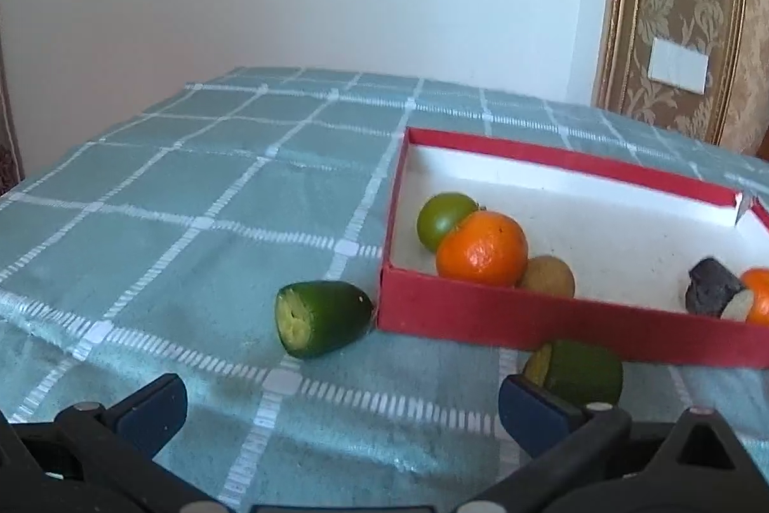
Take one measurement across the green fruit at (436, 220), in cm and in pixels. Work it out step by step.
Real size ≈ 3.3 cm
Endpoints: (419, 238), (463, 194)
Size in pixels = √((463 − 419)² + (238 − 194)²) = 62 px
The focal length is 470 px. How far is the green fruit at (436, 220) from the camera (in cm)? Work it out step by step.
Distance = focal length × real size / size in pixels = 470 × 3.3 / 62 = 25.0 cm
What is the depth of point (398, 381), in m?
0.183
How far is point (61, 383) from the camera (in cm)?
16.4
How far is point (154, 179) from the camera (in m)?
0.329
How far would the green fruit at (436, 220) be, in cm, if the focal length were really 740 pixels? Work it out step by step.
Distance = focal length × real size / size in pixels = 740 × 3.3 / 62 = 39.4 cm
